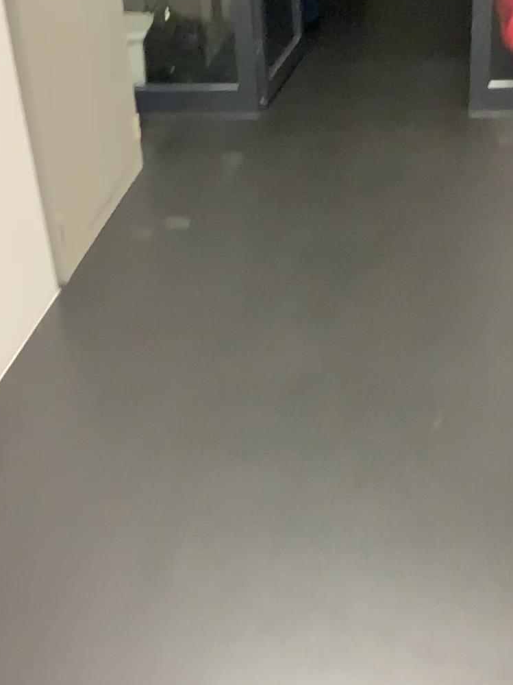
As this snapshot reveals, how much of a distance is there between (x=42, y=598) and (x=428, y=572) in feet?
2.44

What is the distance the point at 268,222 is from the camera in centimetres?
369

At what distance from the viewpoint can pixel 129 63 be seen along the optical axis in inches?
167

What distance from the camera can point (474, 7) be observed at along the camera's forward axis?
446 centimetres

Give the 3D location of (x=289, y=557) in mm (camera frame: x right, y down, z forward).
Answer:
(66, 429, 2171)

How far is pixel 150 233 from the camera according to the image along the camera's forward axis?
3.66 m

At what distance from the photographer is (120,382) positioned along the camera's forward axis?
2810 millimetres

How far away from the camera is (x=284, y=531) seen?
2.24 m

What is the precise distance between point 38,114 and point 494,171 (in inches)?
69.7

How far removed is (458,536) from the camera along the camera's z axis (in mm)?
2186

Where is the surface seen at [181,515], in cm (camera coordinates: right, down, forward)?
(-16, 37, 232)

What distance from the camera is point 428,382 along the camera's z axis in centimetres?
271

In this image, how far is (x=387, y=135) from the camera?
4.47 meters

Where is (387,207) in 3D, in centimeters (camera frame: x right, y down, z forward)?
(45, -47, 375)
